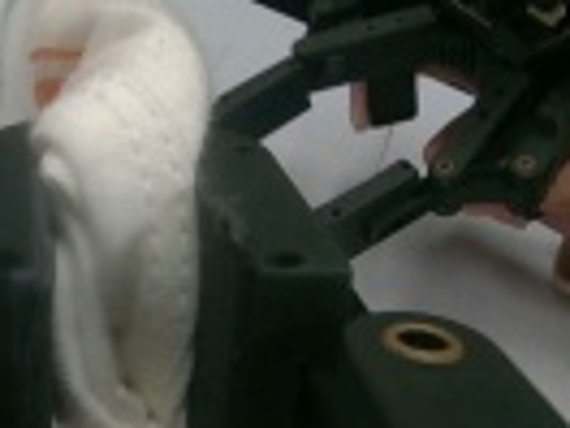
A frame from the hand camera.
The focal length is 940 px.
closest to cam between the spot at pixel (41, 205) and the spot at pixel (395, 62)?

the spot at pixel (41, 205)

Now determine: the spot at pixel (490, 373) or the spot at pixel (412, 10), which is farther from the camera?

the spot at pixel (412, 10)

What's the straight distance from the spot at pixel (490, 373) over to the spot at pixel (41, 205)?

around 0.045 m

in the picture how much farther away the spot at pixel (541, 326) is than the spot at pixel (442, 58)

around 0.069 m

